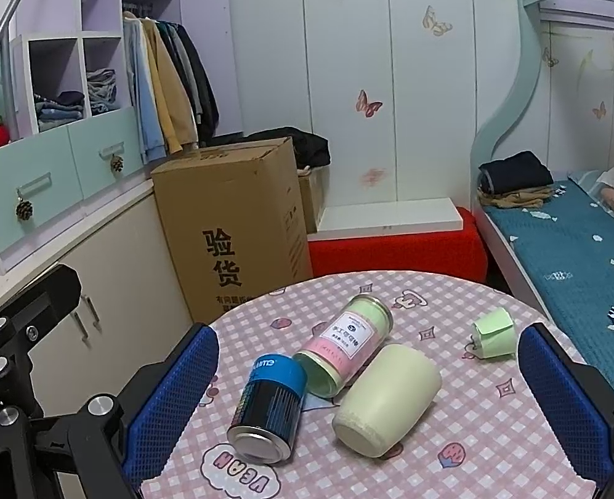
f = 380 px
[INFO] the spot at (247, 478) z-depth: 34 centimeters
[INFO] range to the spot at (428, 335): 50 centimeters
[INFO] the spot at (403, 194) depth value: 184 centimeters
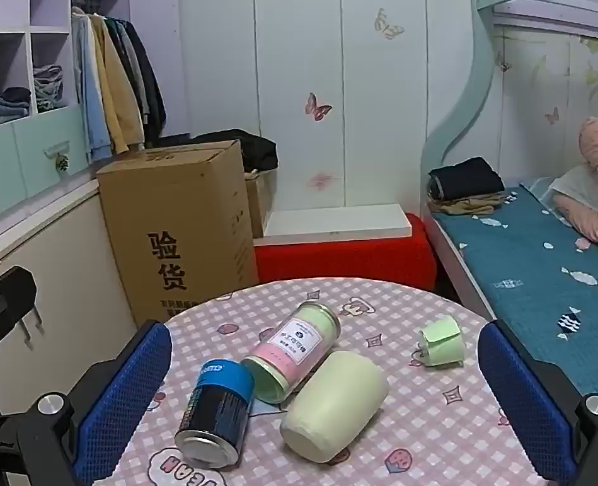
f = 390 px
[INFO] the spot at (392, 243) z-depth: 155 centimeters
[INFO] range to the spot at (299, 249): 160 centimeters
[INFO] the spot at (244, 363) depth value: 43 centimeters
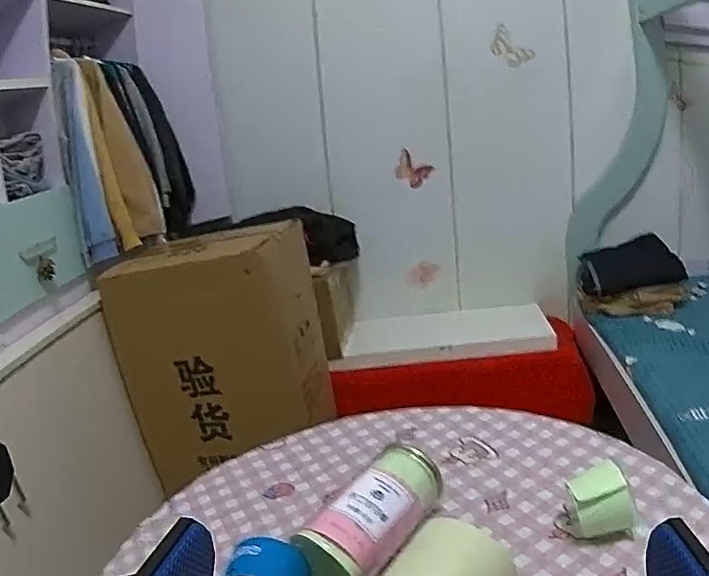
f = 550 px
[INFO] the spot at (519, 486) z-depth: 47 centimeters
[INFO] range to the spot at (298, 257): 138 centimeters
[INFO] the spot at (545, 87) depth value: 161 centimeters
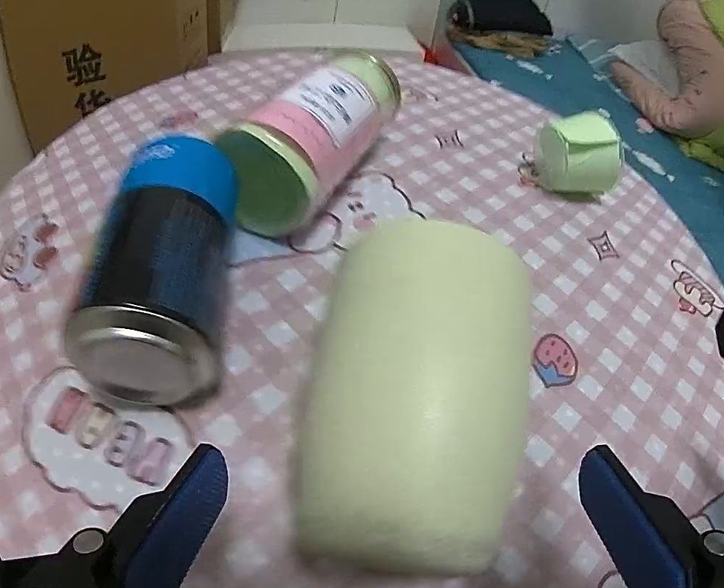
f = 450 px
[INFO] the spot at (71, 451) z-depth: 16 centimeters
[INFO] range to the spot at (425, 153): 32 centimeters
[INFO] the spot at (315, 298) depth value: 23 centimeters
